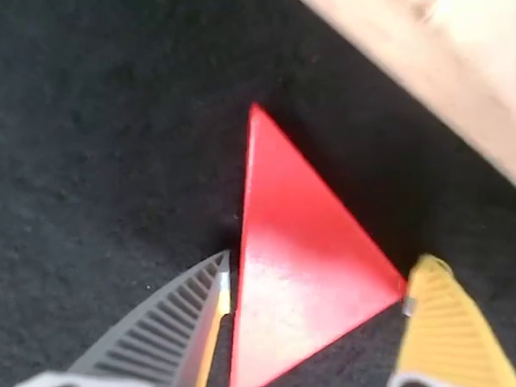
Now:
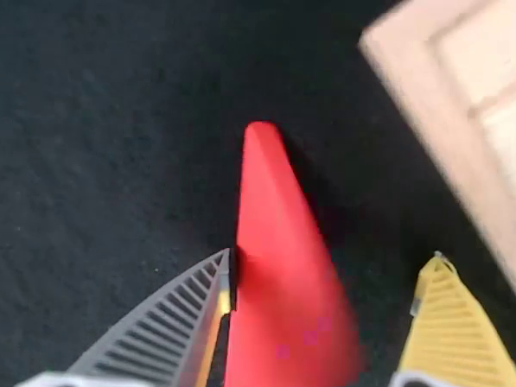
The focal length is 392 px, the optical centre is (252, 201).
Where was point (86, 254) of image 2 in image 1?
[78, 291]
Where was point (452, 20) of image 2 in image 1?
out of view
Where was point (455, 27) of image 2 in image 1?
out of view
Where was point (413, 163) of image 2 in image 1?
[387, 91]
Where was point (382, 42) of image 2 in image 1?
out of view
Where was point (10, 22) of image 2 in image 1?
out of view
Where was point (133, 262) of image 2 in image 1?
[128, 284]
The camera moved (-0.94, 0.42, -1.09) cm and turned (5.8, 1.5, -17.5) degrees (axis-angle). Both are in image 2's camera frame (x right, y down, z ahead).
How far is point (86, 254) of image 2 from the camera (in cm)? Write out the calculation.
In image 1: (78, 291)
Lens distortion: small
With the camera's turn undone = (78, 291) rotated by (-5.8, -1.5, 17.5) degrees = (36, 274)
Parallax in x = 36 - 86 = -50 px
Pixels from centre = 36 - 252 = -216 px
Depth = (focal length × move right - pixels from centre × move ahead) / parallax = (392 × (-0.94) - (-216) × (-1.09)) / (-50) = (-368.48 - 235.44) / (-50) = -603.92 / (-50) = 12.1 cm
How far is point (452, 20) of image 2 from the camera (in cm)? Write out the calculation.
In image 1: out of view, so can't triangulate
Depth by eye ≈ 9.0 cm
